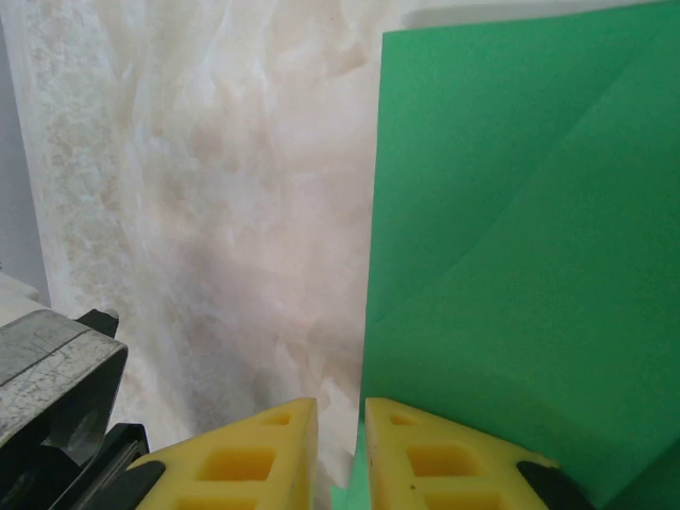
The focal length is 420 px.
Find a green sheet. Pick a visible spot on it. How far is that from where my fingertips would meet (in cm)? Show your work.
Where the fingertips would meet: at (343, 417), depth ≈ 9.3 cm
Green sheet: at (523, 318), depth ≈ 6.4 cm
Ahead = object depth − fingertip depth = 6.4 − 9.3 = -2.9 cm
Right of the fingertips ≈ 2.8 cm
Down from the fingertips ≈ -2.6 cm
Total distance = √(ahead² + right² + down²) = √((-2.9)² + 2.8² + (-2.6)²) = 4.8 cm
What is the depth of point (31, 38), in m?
0.31
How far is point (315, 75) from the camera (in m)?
0.10
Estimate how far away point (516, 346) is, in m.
0.07
